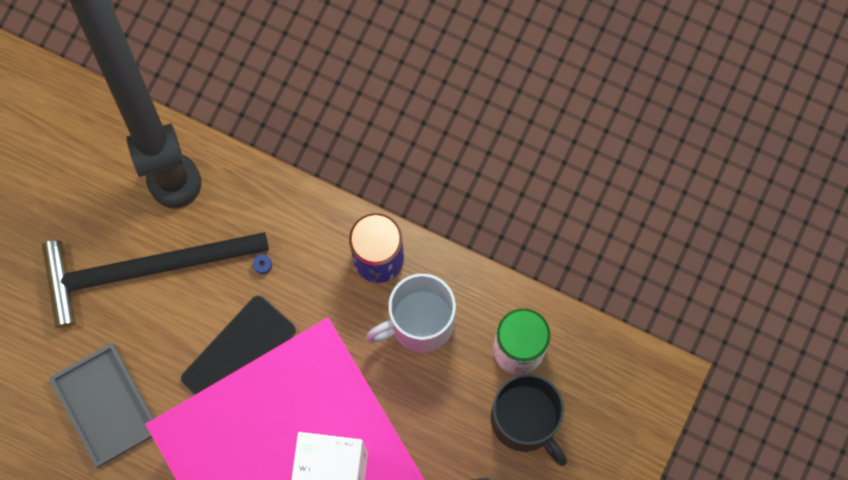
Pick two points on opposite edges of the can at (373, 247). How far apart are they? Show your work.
Physical span ≈ 6.4 cm
Edge pixels: (351, 250), (402, 245)
Apparent span = √((402 - 351)² + (250 - 245)²) = 51 px
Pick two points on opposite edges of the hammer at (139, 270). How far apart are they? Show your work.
Physical span ≈ 28.6 cm
Edge pixels: (48, 285), (268, 250)
Apparent span = √((268 - 48)² + (285 - 250)²) = 223 px
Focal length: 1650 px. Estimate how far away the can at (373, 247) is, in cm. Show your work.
Distance from the camera = focal length × physical span / apparent span = 1650 × 6.4 / 51 = 207.1 cm
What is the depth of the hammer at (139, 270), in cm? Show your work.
Distance from the camera = focal length × physical span / apparent span = 1650 × 28.6 / 223 = 211.6 cm
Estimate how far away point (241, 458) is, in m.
1.867
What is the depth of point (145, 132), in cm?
194.7
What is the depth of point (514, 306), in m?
2.137
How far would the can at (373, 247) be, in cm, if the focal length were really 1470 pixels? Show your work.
Distance from the camera = focal length × physical span / apparent span = 1470 × 6.4 / 51 = 184.5 cm
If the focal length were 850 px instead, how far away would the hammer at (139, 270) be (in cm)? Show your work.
Distance from the camera = focal length × physical span / apparent span = 850 × 28.6 / 223 = 109.0 cm
